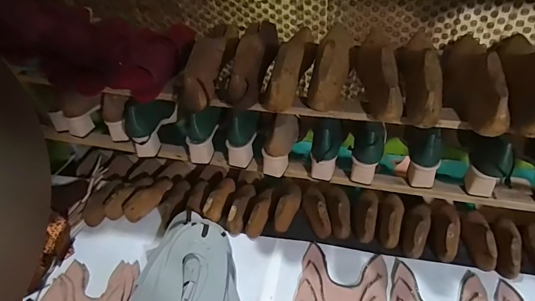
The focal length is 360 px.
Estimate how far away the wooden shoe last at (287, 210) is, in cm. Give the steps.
Edge pixels: (298, 185), (274, 230)
Actual span ≈ 11.9 cm
Span in the image = √((298 − 274)² + (230 − 185)²) = 51 px
Distance from the camera = focal length × actual span ÷ span in the image = 360 × 11.9 ÷ 51 = 84.0 cm
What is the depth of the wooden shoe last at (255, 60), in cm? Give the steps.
Edge pixels: (268, 21), (233, 107)
Actual span ≈ 18.4 cm
Span in the image = √((268 − 233)² + (107 − 21)²) = 93 px
Distance from the camera = focal length × actual span ÷ span in the image = 360 × 18.4 ÷ 93 = 71.2 cm
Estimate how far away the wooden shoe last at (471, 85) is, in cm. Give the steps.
Edge pixels: (471, 35), (479, 134)
Actual span ≈ 16.8 cm
Span in the image = √((479 − 471)² + (134 − 35)²) = 99 px
Distance from the camera = focal length × actual span ÷ span in the image = 360 × 16.8 ÷ 99 = 61.1 cm
